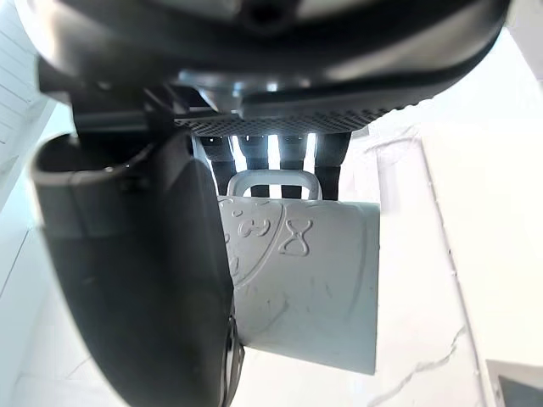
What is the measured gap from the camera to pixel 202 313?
62mm

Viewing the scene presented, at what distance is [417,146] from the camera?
83.2 cm

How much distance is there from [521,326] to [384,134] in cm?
64.8

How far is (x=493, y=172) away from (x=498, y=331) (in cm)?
37.9

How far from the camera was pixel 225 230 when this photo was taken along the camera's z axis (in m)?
0.104

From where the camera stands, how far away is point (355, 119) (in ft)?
0.240

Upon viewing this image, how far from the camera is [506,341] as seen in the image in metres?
0.473

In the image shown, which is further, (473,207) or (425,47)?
(473,207)

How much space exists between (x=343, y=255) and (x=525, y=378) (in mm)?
533

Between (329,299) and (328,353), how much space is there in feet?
0.056

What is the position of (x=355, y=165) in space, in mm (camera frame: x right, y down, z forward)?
(273, -138, 885)

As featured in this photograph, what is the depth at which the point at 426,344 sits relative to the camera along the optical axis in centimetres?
61.2

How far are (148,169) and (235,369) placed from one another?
6.7cm

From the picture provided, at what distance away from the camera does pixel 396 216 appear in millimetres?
770

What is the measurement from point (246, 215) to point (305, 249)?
29 mm

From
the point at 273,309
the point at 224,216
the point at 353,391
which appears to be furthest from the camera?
the point at 353,391

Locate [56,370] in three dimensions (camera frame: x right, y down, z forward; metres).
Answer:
(-0.843, 0.634, 0.958)

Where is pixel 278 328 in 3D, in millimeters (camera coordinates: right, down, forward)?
(1, 42, 87)

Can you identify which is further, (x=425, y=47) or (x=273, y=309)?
(x=273, y=309)

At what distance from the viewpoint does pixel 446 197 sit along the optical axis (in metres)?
0.687

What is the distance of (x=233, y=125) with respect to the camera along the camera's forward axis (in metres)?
0.077

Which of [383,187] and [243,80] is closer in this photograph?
[243,80]

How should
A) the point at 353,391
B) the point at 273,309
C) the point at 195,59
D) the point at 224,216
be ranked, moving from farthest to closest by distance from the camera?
the point at 353,391, the point at 224,216, the point at 273,309, the point at 195,59
